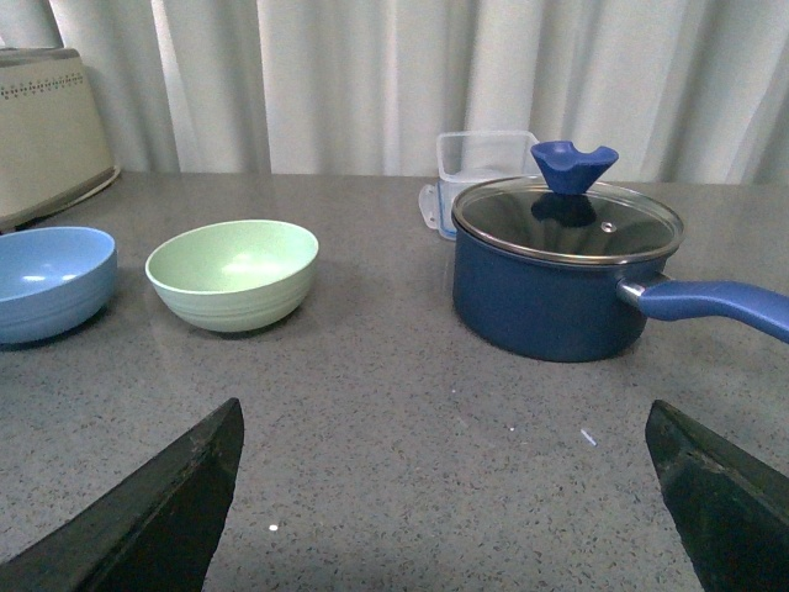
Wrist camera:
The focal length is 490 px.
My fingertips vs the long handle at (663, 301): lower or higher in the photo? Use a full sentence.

The fingertips are lower in the photo.

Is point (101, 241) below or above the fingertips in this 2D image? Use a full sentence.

In the 2D image, point (101, 241) is above the fingertips.

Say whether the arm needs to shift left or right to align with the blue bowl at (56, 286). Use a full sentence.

To line up with the blue bowl at (56, 286), the gripper must shift left.

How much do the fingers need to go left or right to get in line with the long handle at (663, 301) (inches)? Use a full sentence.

Taken left-right from the claw, the long handle at (663, 301) is located 6.1 in right.

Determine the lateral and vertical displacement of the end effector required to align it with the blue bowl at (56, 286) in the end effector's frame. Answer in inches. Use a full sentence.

To center the blue bowl at (56, 286) on the tool axis, the gripper moves 9.9 in left and 3.8 in down.

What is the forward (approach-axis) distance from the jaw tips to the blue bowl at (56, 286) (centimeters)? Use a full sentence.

To be level with the blue bowl at (56, 286), the gripper must still advance 23.1 cm.

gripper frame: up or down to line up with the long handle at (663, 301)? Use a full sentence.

In the end effector's frame, the vertical direction toward the long handle at (663, 301) is down.

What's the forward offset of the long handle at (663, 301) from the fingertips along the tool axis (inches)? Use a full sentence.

Moving straight along its axis, the tool tip reaches the level of the long handle at (663, 301) after 7.1 in.

